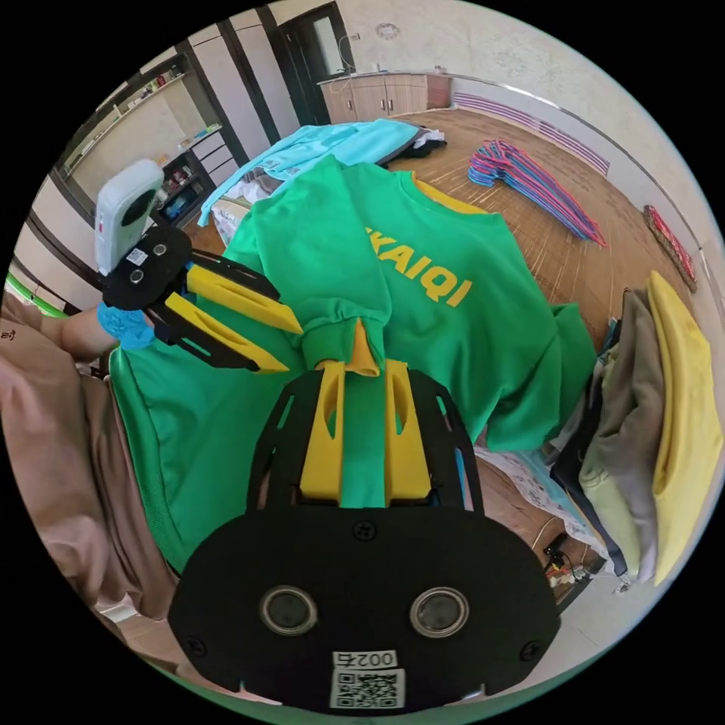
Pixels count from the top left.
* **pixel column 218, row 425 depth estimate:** 22cm.
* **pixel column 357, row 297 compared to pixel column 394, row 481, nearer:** Pixel column 394, row 481.
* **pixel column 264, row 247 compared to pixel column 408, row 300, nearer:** Pixel column 408, row 300.
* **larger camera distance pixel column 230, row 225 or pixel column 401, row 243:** Pixel column 230, row 225.
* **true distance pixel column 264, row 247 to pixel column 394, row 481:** 40cm.
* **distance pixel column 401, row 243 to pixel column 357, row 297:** 13cm.
